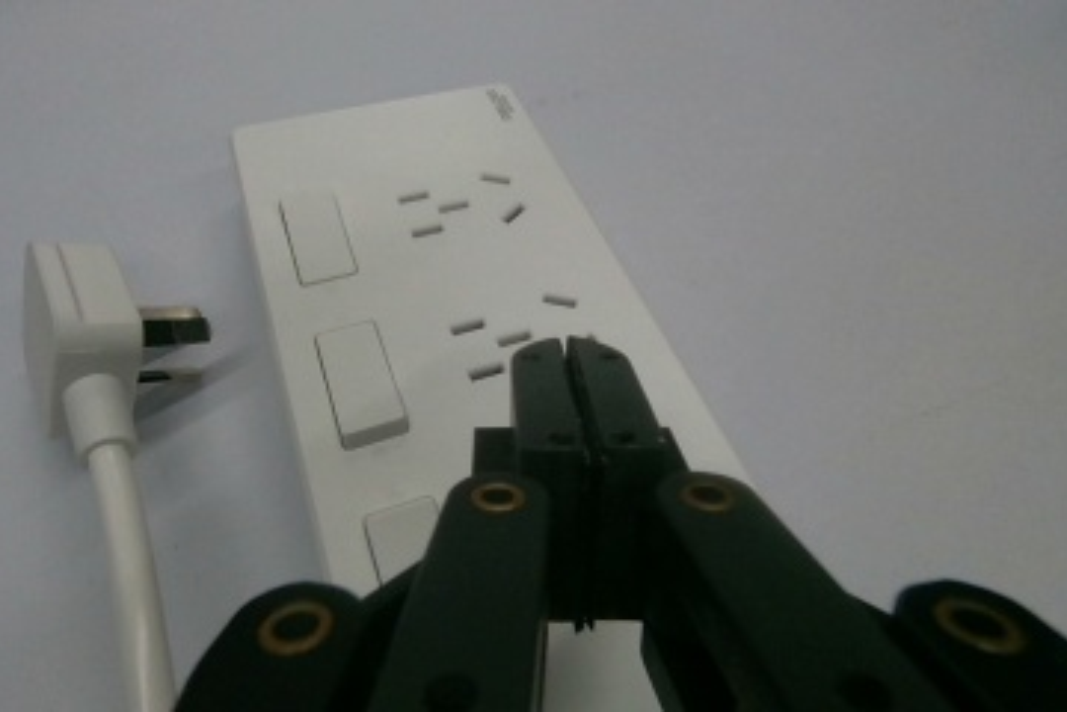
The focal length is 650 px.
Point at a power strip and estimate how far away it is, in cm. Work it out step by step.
Position in the image: (434, 256)
Edges: (280, 368), (614, 264)
Size in pixels = √((614 - 280)² + (368 - 264)²) = 350 px
Actual size ≈ 8.3 cm
Distance from the camera = focal length · actual size / size in pixels = 650 · 8.3 / 350 = 15.4 cm
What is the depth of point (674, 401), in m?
0.139
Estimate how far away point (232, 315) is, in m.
0.175
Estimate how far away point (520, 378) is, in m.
0.093
